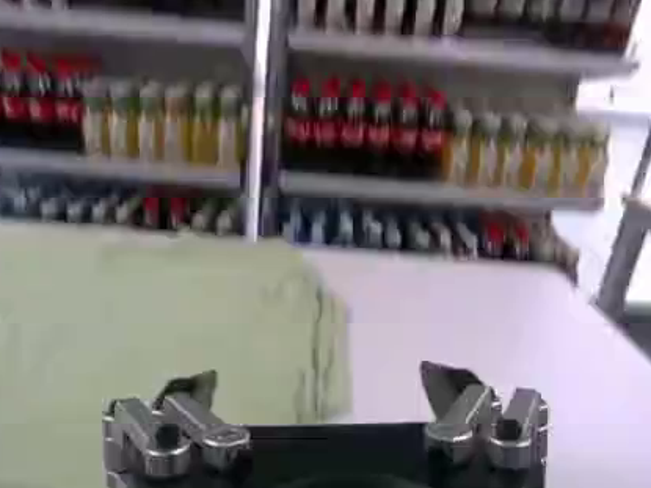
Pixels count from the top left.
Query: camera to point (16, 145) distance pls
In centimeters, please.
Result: approx. 139.5 cm
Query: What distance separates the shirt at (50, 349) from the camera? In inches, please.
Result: approx. 17.7 in
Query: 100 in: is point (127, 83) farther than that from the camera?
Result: no
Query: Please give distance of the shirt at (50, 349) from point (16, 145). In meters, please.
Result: approx. 1.175 m
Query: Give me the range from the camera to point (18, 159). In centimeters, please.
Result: approx. 136.3 cm
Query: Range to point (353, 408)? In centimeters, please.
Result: approx. 41.4 cm
